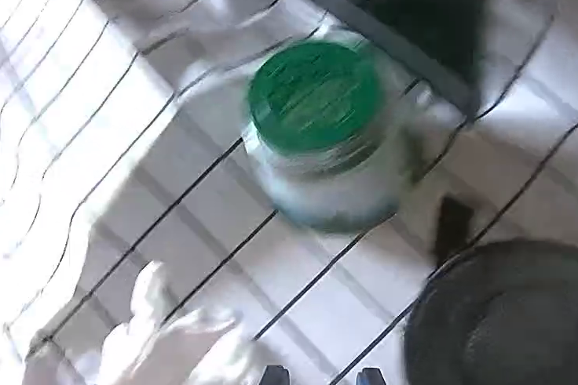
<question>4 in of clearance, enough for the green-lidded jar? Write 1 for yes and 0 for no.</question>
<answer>1</answer>
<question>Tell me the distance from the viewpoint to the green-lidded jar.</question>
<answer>about 9.6 in</answer>
